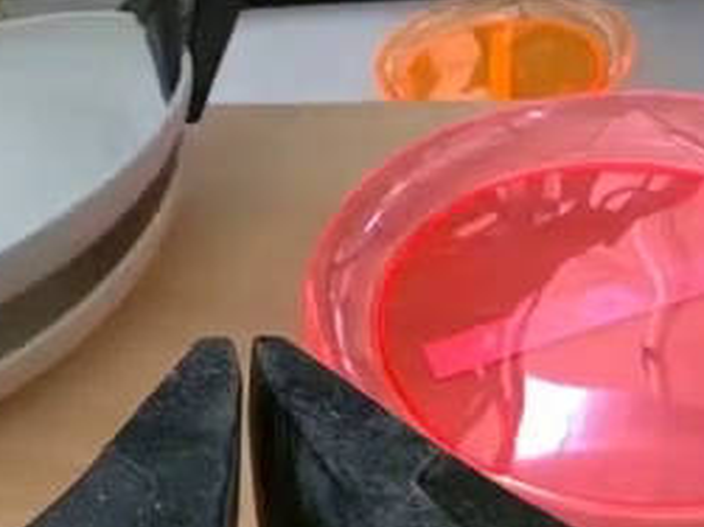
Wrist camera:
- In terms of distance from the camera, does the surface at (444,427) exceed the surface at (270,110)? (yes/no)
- no
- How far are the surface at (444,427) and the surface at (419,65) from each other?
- 16.7 in
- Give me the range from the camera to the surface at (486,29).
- 25.0 in
